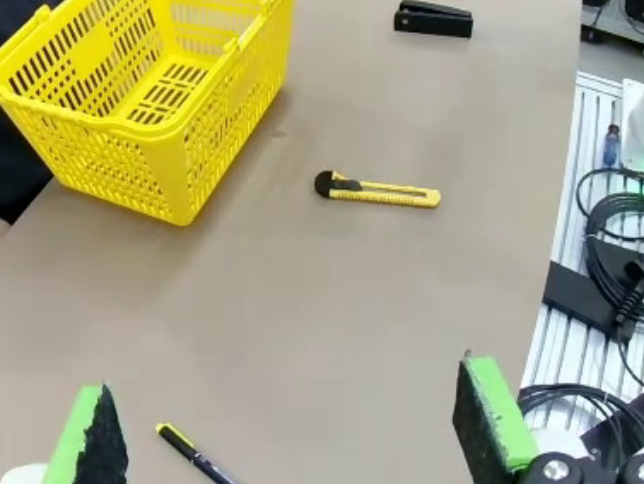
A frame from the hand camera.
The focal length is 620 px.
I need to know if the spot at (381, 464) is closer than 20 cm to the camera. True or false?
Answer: false
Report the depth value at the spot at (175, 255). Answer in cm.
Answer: 66.1 cm
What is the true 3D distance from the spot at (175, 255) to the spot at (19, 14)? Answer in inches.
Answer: 16.7 in
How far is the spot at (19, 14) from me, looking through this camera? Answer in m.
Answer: 0.742 m
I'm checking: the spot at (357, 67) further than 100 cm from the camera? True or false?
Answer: false
